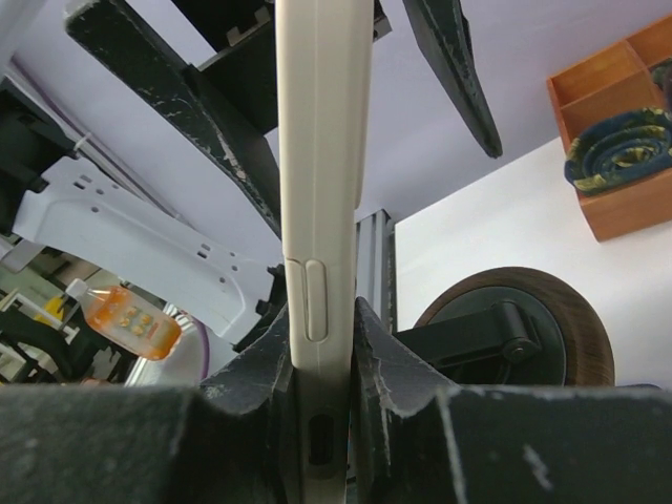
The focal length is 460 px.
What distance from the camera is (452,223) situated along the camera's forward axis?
0.566 metres

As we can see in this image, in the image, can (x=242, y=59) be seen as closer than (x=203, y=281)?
Yes

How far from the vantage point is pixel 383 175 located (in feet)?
2.208

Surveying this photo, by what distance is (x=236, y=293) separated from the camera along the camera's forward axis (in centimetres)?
38.0

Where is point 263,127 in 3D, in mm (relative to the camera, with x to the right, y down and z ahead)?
(-36, -62, 225)

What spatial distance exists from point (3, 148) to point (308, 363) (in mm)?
338

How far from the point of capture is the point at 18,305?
4.139m

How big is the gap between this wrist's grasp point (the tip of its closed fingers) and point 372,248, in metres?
0.498

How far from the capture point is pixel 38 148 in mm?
340

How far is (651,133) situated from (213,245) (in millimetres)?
393

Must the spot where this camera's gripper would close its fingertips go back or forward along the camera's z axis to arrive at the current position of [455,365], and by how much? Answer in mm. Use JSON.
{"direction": "forward", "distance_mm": 21}

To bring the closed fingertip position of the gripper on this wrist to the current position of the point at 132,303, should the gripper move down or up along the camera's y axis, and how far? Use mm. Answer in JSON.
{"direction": "down", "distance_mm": 72}

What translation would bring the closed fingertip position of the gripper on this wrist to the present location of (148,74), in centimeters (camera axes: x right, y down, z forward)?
(-6.7, -8.3, 1.8)

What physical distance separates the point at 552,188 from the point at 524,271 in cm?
36.1

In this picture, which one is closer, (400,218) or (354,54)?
(354,54)

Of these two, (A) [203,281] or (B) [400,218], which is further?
(B) [400,218]

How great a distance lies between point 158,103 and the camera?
0.569 ft

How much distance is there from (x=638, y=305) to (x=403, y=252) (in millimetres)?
286

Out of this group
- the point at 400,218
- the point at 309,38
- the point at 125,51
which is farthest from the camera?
the point at 400,218

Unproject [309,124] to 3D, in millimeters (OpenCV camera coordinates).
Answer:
(-4, -19, 68)

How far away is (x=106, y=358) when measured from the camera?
2867 millimetres

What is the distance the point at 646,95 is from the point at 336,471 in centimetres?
52.3

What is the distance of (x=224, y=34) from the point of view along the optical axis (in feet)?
0.639

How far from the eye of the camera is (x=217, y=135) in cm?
17.7

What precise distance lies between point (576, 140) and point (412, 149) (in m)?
0.256

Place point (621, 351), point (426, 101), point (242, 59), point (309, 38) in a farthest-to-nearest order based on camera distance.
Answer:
point (426, 101)
point (621, 351)
point (242, 59)
point (309, 38)

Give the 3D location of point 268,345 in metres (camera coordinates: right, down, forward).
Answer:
(-0.015, 0.020, 0.099)
